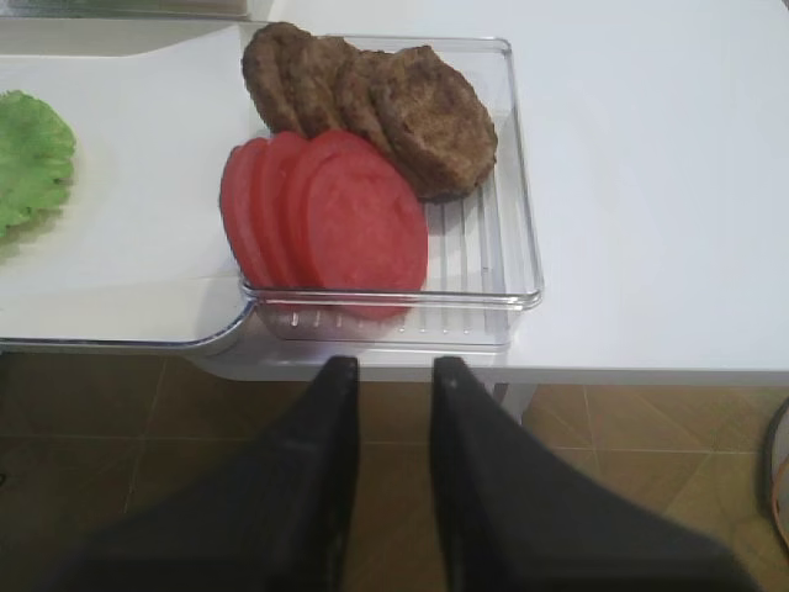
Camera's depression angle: 57 degrees
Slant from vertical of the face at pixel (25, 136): 77 degrees
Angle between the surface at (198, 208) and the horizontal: 1 degree
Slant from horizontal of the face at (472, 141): 31 degrees
